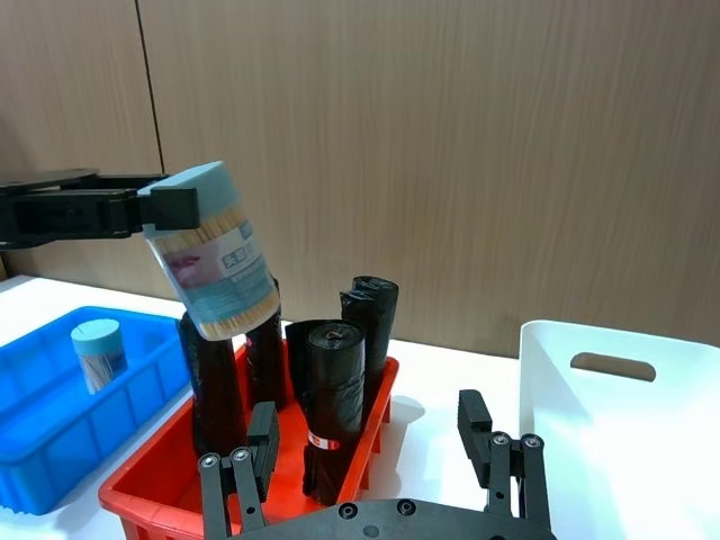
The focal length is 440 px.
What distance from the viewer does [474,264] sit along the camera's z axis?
58.1cm

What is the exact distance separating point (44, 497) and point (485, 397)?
448 mm

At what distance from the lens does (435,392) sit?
0.541 metres

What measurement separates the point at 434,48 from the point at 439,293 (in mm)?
305

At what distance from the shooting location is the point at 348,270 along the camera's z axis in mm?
644

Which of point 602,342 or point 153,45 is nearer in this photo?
point 602,342

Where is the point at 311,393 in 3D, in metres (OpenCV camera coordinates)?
(-0.036, 0.095, 0.342)

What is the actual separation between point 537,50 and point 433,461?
0.446 metres

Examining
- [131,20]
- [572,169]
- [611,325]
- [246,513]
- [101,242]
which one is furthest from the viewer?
[101,242]

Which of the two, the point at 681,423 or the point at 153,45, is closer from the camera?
the point at 681,423

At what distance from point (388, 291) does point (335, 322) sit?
82mm

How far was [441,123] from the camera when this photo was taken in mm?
533

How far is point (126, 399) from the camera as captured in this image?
0.446m

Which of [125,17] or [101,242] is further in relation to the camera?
[101,242]

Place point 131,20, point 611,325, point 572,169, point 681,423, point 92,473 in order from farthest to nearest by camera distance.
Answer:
point 131,20 → point 611,325 → point 572,169 → point 681,423 → point 92,473

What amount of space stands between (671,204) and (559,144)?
13.7 cm

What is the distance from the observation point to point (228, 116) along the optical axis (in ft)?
2.029

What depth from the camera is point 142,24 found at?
609 millimetres

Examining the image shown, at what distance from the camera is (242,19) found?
56.5cm

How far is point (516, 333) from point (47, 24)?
0.815 m

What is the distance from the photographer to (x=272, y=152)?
0.617m

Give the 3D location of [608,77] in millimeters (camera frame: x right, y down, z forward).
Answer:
(264, -204, 463)

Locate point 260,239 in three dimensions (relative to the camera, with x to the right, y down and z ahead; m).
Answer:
(-0.147, -0.048, 0.671)
